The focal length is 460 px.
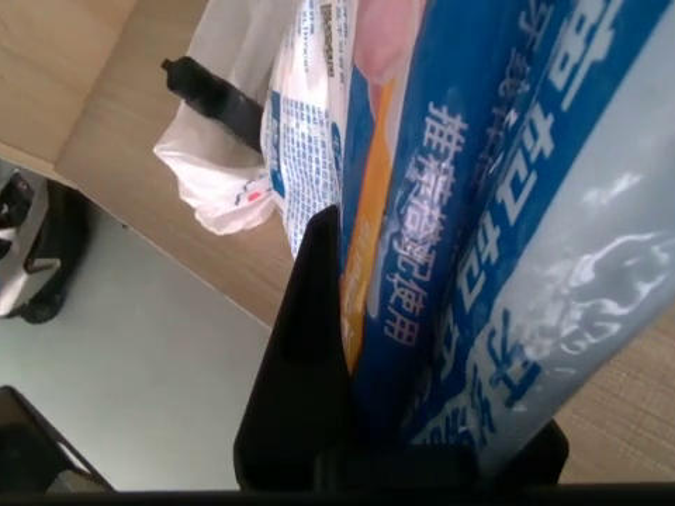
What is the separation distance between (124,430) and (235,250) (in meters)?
1.283

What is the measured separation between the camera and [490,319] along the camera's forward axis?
64 millimetres

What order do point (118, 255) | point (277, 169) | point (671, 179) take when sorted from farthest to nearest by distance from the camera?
point (118, 255) > point (277, 169) > point (671, 179)

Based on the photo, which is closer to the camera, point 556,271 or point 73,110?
point 556,271

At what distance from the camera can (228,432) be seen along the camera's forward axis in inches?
49.31

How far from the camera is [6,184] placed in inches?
70.00

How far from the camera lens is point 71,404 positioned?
5.177 feet

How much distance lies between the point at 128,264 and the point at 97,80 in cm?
111.2

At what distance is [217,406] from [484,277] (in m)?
1.354

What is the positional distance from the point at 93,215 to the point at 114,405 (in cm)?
77.8

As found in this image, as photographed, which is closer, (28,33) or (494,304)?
(494,304)

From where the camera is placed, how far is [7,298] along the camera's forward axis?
1.598 metres

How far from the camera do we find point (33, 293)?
166.2cm

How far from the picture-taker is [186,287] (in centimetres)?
148.5

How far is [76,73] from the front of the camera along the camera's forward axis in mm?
664

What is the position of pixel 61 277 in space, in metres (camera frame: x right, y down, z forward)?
(-1.068, 0.095, 1.731)

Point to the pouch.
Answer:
(480, 211)

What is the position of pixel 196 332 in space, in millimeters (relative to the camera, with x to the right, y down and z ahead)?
(-439, 246, 1410)
